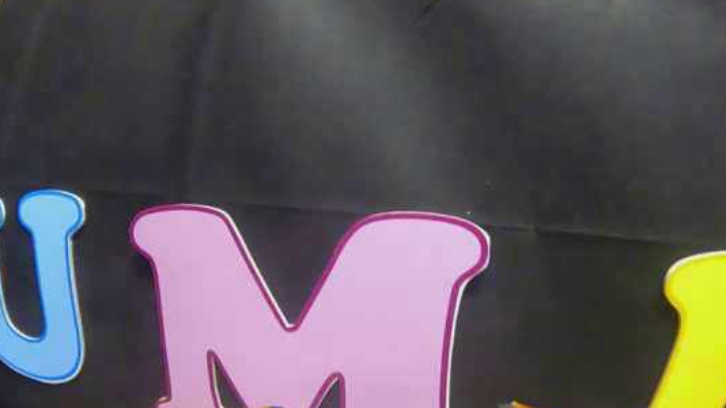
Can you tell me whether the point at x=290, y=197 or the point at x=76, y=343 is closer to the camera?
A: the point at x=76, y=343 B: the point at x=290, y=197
B: the point at x=290, y=197
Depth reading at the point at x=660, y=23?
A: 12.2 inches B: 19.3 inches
A: 12.2 inches
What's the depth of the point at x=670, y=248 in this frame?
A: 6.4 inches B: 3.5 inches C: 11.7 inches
C: 11.7 inches
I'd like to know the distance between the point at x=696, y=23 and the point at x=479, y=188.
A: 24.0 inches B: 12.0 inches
B: 12.0 inches
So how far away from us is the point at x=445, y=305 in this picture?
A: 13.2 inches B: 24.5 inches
A: 13.2 inches
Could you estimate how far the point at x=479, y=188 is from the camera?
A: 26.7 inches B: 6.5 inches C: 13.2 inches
C: 13.2 inches
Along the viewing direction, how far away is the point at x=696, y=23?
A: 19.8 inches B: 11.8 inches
B: 11.8 inches
